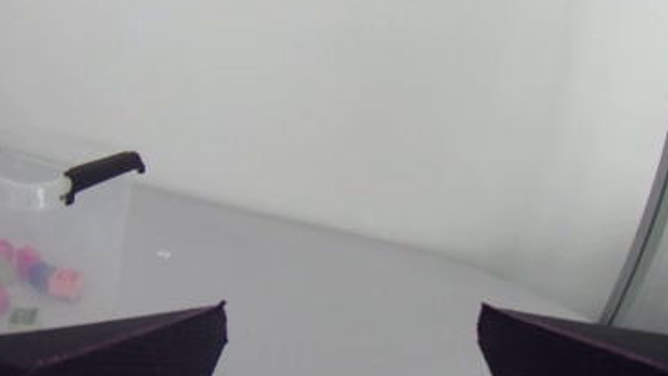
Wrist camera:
Question: I need the actual distance from pixel column 280, row 211 to pixel column 184, row 122, not the on-screen one. No need to be exact.
Answer: 11 inches

Question: What's the depth to pixel column 280, row 211? No need to be exact.
Answer: 33 inches

Question: Can you measure pixel column 605, row 57 to pixel column 552, row 29? No need to be exact.
Answer: 6 inches

Question: Estimate the camera's range to pixel column 605, row 57. No need to be exact.
Answer: 28 inches

Question: How far off is pixel column 552, row 29 from whoever took this picture? No need to be exact.
Answer: 28 inches

Question: I'd like the distance from the camera to pixel column 487, row 235. No need to be exact.
Answer: 32 inches

Question: Report the depth value at pixel column 607, row 291. No need to be exact.
Answer: 33 inches

Question: Say the depth of pixel column 383, row 227. No need to be exact.
Answer: 32 inches

